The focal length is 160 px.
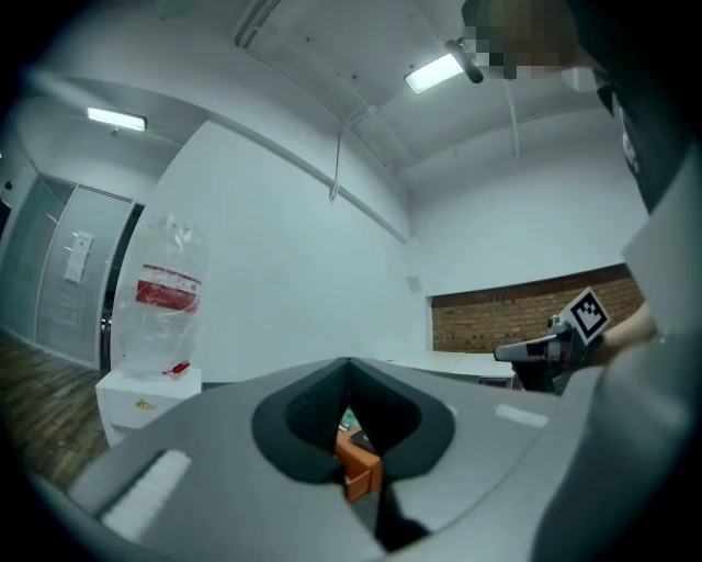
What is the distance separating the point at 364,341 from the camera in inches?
46.40

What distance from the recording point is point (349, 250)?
119.4 centimetres

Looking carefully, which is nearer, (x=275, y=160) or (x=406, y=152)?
(x=275, y=160)

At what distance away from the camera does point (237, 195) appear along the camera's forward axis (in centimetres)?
67.5

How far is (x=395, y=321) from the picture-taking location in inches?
58.89

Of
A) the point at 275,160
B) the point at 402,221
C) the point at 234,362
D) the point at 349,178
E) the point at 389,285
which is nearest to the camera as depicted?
the point at 234,362

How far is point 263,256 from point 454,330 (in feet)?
6.049

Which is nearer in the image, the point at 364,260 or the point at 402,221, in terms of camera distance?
the point at 364,260

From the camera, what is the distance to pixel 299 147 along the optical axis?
3.064ft

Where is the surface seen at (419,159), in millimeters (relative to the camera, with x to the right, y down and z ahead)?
(860, -1435, 1656)

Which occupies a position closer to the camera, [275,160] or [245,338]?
[245,338]

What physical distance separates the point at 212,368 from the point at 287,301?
46.0 centimetres

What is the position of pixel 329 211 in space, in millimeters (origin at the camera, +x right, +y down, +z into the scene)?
(-126, -473, 1106)

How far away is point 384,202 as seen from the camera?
1591 mm

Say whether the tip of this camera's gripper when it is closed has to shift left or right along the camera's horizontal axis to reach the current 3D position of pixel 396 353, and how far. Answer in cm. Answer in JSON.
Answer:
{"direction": "right", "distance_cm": 44.6}

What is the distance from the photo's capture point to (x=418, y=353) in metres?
1.423

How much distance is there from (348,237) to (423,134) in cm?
159.9

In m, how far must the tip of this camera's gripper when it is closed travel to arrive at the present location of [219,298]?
0.719

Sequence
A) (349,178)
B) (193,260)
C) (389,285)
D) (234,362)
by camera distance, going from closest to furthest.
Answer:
(193,260), (234,362), (349,178), (389,285)

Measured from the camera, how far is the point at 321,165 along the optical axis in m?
1.056

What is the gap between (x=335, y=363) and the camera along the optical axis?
4.10 inches

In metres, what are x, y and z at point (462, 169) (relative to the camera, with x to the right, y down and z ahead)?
(1.423, -1.365, 1.607)

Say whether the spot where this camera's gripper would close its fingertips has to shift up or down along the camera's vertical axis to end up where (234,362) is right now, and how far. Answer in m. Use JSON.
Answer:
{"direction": "down", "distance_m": 0.304}

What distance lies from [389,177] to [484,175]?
3.714 feet

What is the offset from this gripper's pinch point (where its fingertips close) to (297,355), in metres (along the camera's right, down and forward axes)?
(-0.270, 0.345, 0.700)

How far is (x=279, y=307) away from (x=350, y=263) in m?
0.593

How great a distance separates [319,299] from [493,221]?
5.988 feet
